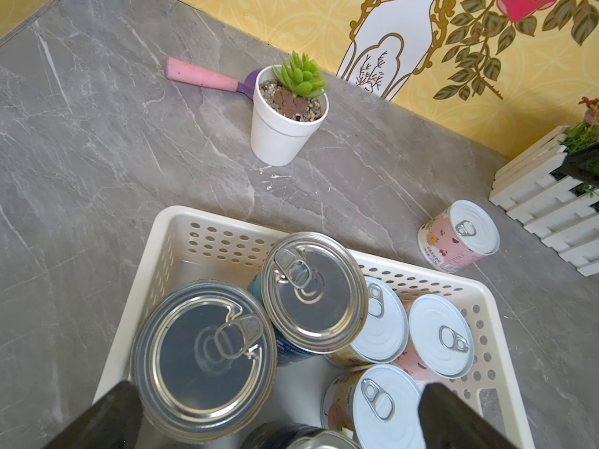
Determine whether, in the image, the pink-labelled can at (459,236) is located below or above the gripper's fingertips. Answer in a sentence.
In the image, the pink-labelled can at (459,236) is above the gripper's fingertips.
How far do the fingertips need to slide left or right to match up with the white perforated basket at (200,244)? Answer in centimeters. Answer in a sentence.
Taken left-right from the claw, the white perforated basket at (200,244) is located 7.0 centimeters left.
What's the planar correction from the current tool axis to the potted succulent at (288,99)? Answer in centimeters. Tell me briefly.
Shift 1.7 centimeters right and 6.1 centimeters up.
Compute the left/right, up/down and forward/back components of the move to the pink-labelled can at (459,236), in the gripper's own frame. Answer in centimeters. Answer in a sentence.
The gripper should go 23.0 centimeters right, 8.3 centimeters down and 26.3 centimeters forward.
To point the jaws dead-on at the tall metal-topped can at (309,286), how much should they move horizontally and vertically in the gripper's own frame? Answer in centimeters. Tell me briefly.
Shift 2.6 centimeters right and 4.6 centimeters down.
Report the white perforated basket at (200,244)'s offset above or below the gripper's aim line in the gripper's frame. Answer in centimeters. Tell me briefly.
Move 4.8 centimeters down.
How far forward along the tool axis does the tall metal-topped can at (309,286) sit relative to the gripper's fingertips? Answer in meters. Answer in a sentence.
The remaining forward travel before the fingers are even with the tall metal-topped can at (309,286) is 0.117 meters.
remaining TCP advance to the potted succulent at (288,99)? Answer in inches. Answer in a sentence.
Along the tool axis, the potted succulent at (288,99) sits beyond the tool tip by 12.4 inches.
